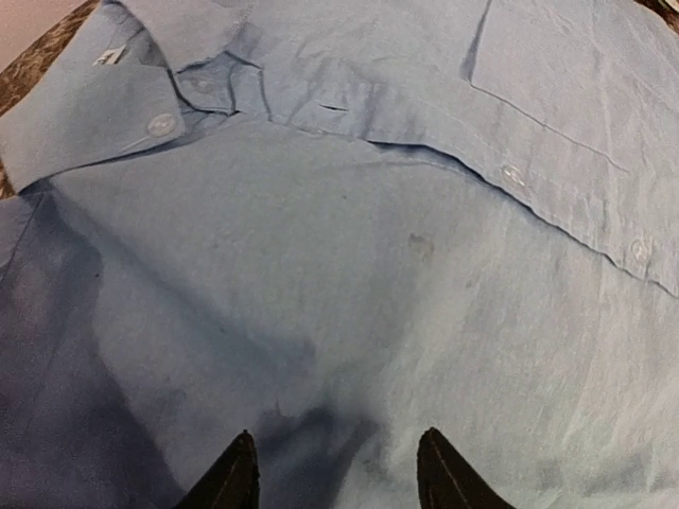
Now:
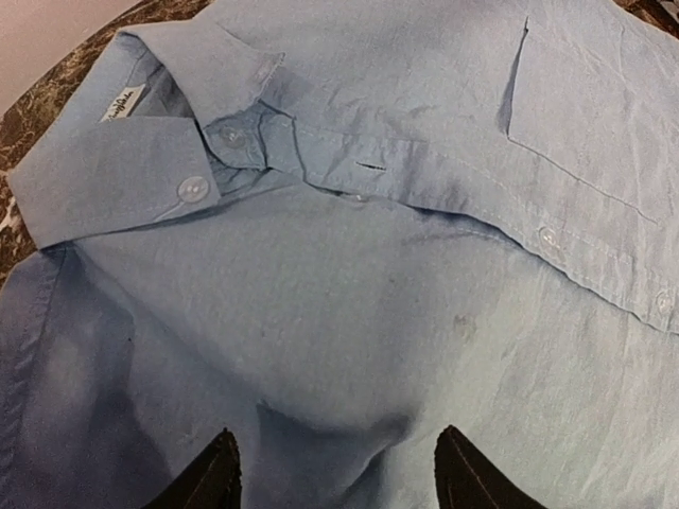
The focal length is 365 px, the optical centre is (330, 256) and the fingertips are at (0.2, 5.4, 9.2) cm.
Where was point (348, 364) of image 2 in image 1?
[299, 274]
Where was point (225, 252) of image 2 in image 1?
[186, 175]
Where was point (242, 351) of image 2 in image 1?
[195, 264]
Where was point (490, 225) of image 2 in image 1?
[449, 155]
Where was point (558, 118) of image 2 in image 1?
[524, 71]
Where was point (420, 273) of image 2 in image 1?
[374, 192]
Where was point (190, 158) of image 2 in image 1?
[160, 99]
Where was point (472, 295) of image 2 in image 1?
[429, 216]
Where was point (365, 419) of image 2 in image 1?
[316, 330]
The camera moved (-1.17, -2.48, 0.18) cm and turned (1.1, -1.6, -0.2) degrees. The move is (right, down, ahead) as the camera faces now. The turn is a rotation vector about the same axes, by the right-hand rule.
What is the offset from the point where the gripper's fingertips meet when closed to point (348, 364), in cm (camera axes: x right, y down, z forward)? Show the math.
In image 1: (299, 274)
Lens distortion: small
With the camera's turn undone = (299, 274) rotated by (-1.1, 1.6, 0.2) degrees = (309, 281)
Shift in y = 281 − 364 = -83 px
Pixels from centre = 281 − 256 = 25 px
Depth = (focal length × move down − pixels from centre × move ahead) / shift = (365 × (-2.48) − 25 × 0.18) / (-83) = (-905.2 − 4.5) / (-83) = -909.7 / (-83) = 11.0 cm
Right of the camera ≈ 0.6 cm
Down from the camera ≈ 3.4 cm
From the fingertips = (right, down, depth) − fingertips = (0.6, 3.4, 11.0) − (0.2, 5.4, 9.2) = (0.4, -2.0, 1.8) cm
Is that point where the fingertips would close? no
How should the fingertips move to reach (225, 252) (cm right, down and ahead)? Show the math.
In image 1: (186, 175)
Lens distortion: too large to triangulate
Estimated depth ≈ 11.6 cm
Right of the camera = (x − centre x) × depth / focal length = (225 − 330) × 11.6 / 365 = -3.3 cm
Down from the camera = (y − centre y) × depth / focal length = (252 − 256) × 11.6 / 365 = -0.1 cm
From the fingertips = (right, down, depth) − fingertips = (-3.3, -0.1, 11.6) − (0.2, 5.4, 9.2) = (-3.5, -5.5, 2.4) cm
Is that point where the fingertips would close? no
